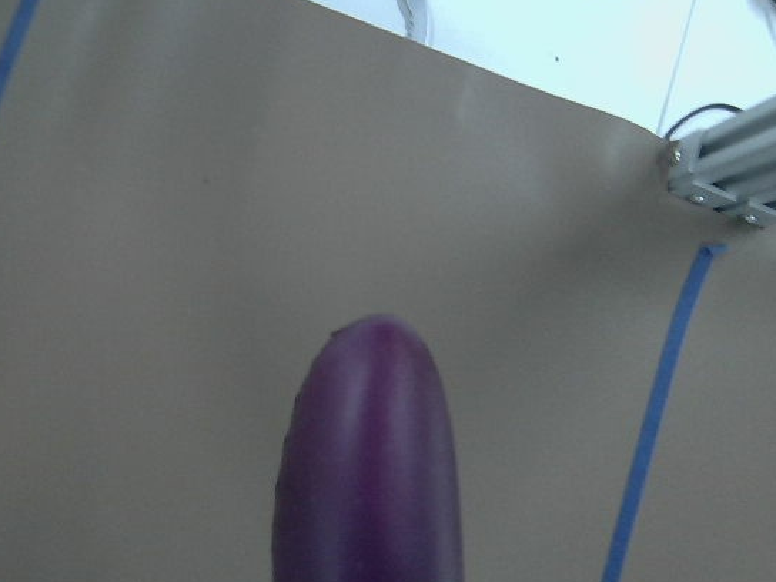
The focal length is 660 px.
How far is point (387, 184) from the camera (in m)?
0.37
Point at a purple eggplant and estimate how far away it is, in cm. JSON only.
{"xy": [368, 525], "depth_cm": 13.4}
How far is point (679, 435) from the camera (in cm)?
37.5
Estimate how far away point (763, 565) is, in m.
0.37
